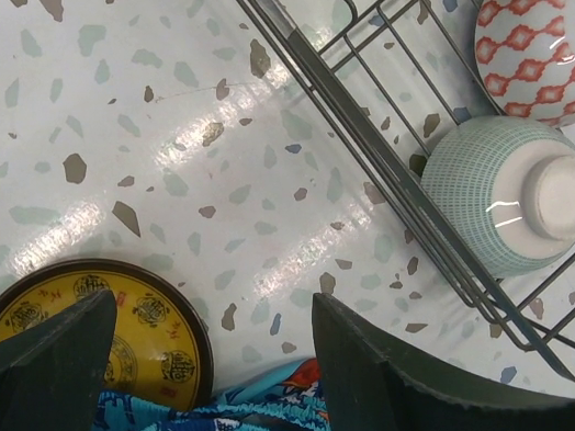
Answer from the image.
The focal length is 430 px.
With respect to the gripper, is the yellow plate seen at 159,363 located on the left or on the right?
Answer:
left
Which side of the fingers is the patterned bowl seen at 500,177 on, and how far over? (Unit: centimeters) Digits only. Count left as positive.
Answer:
-16
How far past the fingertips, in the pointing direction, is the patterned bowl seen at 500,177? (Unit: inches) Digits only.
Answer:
4
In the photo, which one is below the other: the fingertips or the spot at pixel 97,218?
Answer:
the fingertips
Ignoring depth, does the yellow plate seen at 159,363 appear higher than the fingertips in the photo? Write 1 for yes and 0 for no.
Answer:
0
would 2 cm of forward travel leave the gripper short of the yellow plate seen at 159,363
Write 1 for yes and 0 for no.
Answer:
1
